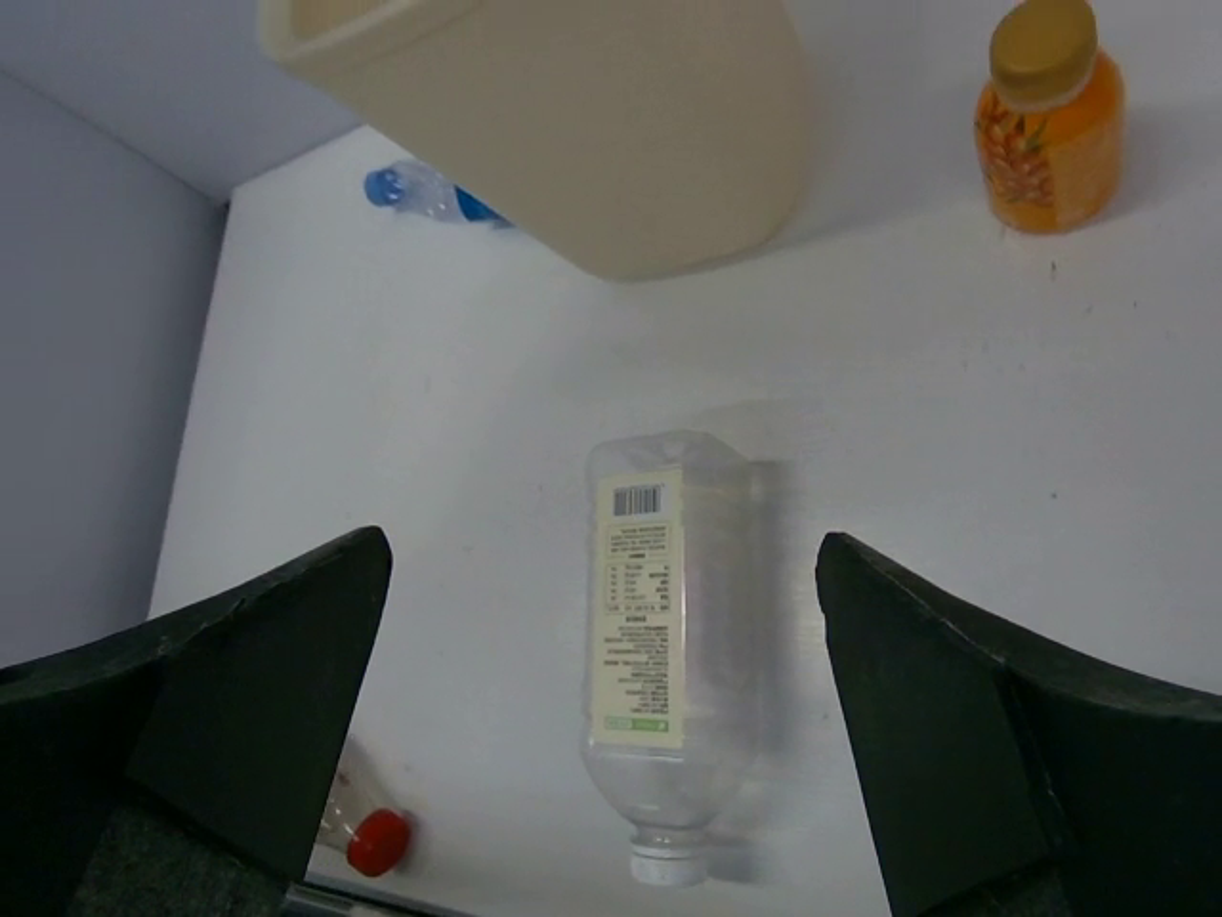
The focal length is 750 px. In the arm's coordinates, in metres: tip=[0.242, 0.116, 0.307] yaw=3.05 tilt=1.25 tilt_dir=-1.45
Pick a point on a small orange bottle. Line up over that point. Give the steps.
Small orange bottle: at (1051, 109)
Going straight down, the gripper lands at: (922, 643)
Error right in the image ≈ 0.100 m
Error up in the image ≈ 0.214 m
Image right, in the arm's axes = (cos(yaw), sin(yaw)) = (cos(3.05), sin(3.05)) = (-0.996, 0.091)
Image up, in the arm's axes = (-sin(yaw), cos(yaw)) = (-0.091, -0.996)
Move = error right × image right + error up × image up = 0.100 × (-0.996, 0.091) + 0.214 × (-0.091, -0.996) = (-0.119, -0.204) m
Target = tip + move = (0.242, 0.116) + (-0.119, -0.204) = (0.123, -0.088) m
Distance to move = √((-0.119)² + (-0.204)²) = 0.236 m
Already lined up (within 0.02 m)? 0.236 ≥ 0.02, so no
